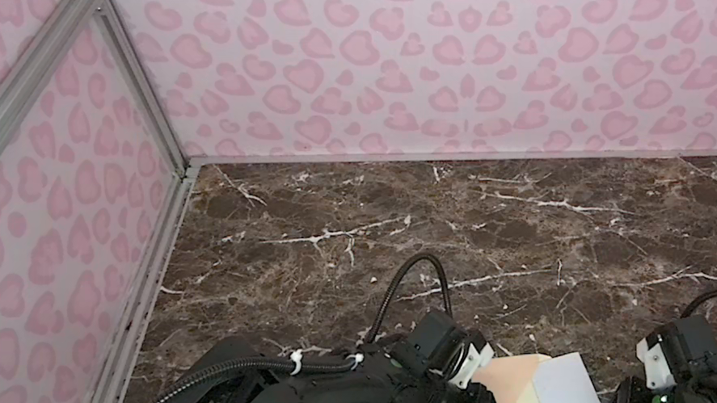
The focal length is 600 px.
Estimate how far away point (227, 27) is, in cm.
104.7
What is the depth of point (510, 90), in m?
1.149
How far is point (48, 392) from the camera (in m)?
0.881
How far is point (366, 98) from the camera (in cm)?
116.1
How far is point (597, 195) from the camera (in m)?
1.170
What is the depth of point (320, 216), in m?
1.144
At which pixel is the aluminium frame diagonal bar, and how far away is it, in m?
(7, 98), 0.756 m
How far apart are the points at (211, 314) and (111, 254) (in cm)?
21.6
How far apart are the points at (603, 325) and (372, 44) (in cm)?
62.7
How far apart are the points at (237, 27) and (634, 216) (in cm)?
79.5
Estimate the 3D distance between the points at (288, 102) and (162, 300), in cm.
42.5
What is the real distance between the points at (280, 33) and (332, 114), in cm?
19.3
